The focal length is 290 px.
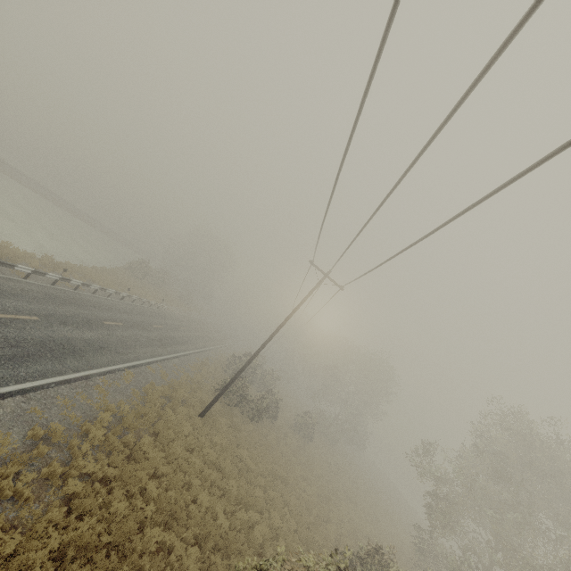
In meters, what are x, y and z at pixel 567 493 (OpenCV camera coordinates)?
(16.80, 12.39, 16.98)

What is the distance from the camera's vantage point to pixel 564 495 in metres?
17.3

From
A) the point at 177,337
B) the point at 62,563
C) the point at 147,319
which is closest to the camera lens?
the point at 62,563

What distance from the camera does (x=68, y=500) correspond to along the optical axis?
7.68 m

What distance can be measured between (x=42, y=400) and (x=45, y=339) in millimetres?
3657

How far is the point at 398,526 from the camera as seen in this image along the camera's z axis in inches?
1123

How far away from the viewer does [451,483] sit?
20.2m

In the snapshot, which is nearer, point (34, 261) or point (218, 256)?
point (34, 261)

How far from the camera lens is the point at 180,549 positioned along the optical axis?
8.52 m

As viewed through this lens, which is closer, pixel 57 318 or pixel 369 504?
pixel 57 318

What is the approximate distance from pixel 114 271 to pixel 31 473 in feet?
97.1

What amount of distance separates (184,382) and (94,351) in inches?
259

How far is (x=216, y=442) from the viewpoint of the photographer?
16203 millimetres

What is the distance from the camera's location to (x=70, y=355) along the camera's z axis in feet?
41.8

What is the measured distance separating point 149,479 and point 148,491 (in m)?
1.19

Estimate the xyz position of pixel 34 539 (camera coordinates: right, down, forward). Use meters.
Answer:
(-5.69, 5.75, 6.46)

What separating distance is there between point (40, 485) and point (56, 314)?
10046 millimetres

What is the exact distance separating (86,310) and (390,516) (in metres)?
33.4

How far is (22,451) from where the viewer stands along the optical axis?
25.6 feet

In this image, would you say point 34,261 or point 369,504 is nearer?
point 34,261

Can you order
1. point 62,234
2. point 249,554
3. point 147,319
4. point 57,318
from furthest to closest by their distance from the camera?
point 62,234 → point 147,319 → point 57,318 → point 249,554

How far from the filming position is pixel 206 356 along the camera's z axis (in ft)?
104

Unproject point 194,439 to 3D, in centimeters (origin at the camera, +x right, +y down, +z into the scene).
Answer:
(-435, 739, 1370)
